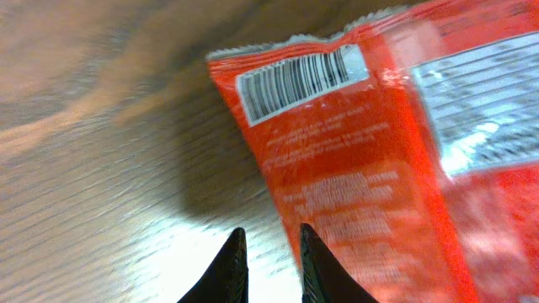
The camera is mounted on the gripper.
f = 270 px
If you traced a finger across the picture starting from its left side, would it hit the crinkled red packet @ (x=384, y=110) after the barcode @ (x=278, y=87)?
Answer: yes
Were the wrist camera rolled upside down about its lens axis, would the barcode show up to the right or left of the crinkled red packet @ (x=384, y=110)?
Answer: right
